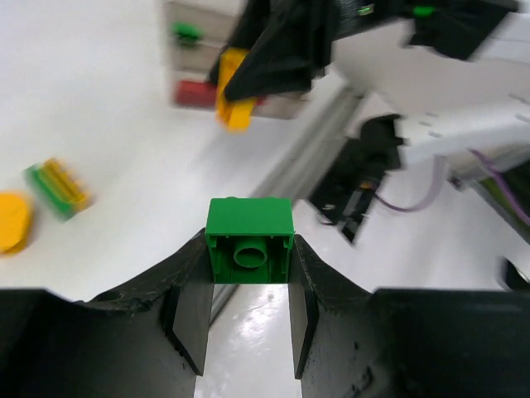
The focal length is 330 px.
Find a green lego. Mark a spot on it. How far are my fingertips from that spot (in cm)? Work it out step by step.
Where the fingertips would meet: at (251, 238), depth ≈ 14.9 cm
Green lego: at (249, 231), depth ≈ 12.4 cm
Forward = object depth - fingertip depth = 12.4 - 14.9 = -2.5 cm
Right of the fingertips ≈ 0.0 cm
Down from the fingertips ≈ -0.5 cm
Total distance = √(forward² + right² + down²) = √((-2.5)² + 0.0² + (-0.5)²) = 2.5 cm
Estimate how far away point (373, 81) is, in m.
0.760
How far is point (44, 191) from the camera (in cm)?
36.0
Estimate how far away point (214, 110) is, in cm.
52.4
